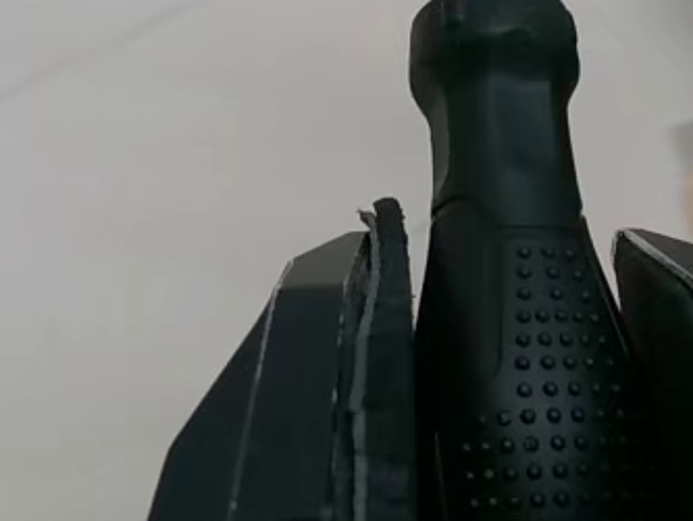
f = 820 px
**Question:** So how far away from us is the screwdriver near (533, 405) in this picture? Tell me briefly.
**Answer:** Estimated at 6.9 centimeters.

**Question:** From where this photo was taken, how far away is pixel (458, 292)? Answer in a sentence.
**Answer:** Pixel (458, 292) sits about 7.9 centimeters away.

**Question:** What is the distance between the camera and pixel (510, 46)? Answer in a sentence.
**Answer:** It's roughly 9.3 centimeters from the lens.

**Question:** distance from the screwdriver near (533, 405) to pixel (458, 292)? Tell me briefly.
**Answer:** Approximately 1.5 centimeters.

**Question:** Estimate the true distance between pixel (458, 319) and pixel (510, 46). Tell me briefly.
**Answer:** Looks like 3.5 centimeters.

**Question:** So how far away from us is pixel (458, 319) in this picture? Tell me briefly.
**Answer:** Close to 7.7 centimeters.

